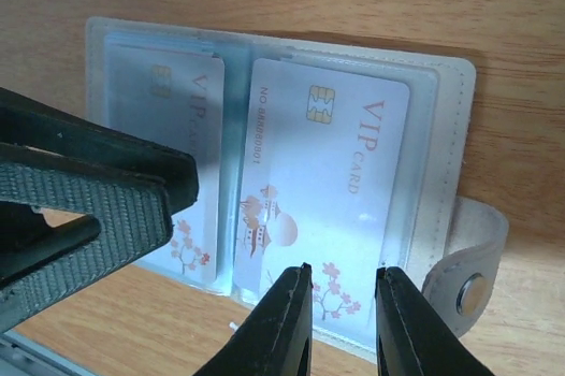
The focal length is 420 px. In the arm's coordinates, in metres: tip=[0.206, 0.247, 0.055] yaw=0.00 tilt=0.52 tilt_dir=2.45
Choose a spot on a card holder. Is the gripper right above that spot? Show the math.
Card holder: pixel (445, 239)
Spot straight below the gripper: (395, 233)
Error right in the picture ≈ 0.015 m
Error up in the picture ≈ 0.001 m
Picture right, in the arm's axes = (cos(yaw), sin(yaw)) = (cos(0.00), sin(0.00)) = (1.000, 0.000)
Picture up, in the arm's axes = (-sin(yaw), cos(yaw)) = (0.000, 1.000)
Move = error right × picture right + error up × picture up = 0.015 × (1.000, 0.000) + 0.001 × (0.000, 1.000) = (0.015, 0.001) m
Goal = tip + move = (0.206, 0.247) + (0.015, 0.001) = (0.221, 0.248) m
Distance to move = √(0.015² + 0.001²) = 0.015 m
Lined up (within 0.02 m)? 0.015 < 0.02, so yes
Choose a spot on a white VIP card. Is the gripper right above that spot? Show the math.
White VIP card: pixel (326, 127)
Spot straight below the gripper: (395, 233)
Error right in the picture ≈ -0.024 m
Error up in the picture ≈ 0.033 m
Picture right, in the arm's axes = (cos(yaw), sin(yaw)) = (cos(0.00), sin(0.00)) = (1.000, 0.000)
Picture up, in the arm's axes = (-sin(yaw), cos(yaw)) = (0.000, 1.000)
Move = error right × picture right + error up × picture up = -0.024 × (1.000, 0.000) + 0.033 × (0.000, 1.000) = (-0.024, 0.033) m
Goal = tip + move = (0.206, 0.247) + (-0.024, 0.033) = (0.182, 0.280) m
Distance to move = √((-0.024)² + 0.033²) = 0.041 m
Lined up (within 0.02 m)? 0.041 ≥ 0.02, so no
